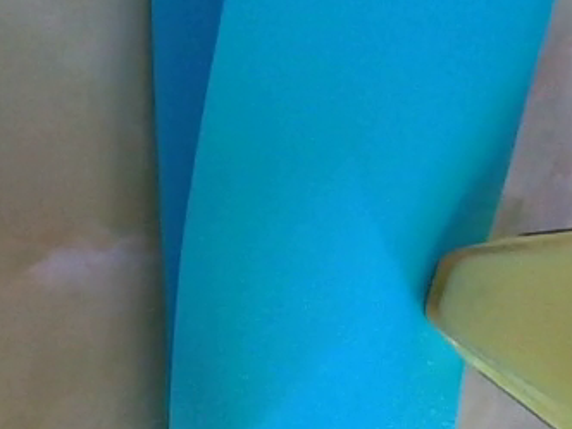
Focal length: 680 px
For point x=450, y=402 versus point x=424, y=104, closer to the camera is point x=424, y=104.
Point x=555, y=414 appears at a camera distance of 13.3 centimetres.
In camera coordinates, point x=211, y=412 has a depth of 10.3 centimetres.
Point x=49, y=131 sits 7.5 centimetres from the camera.
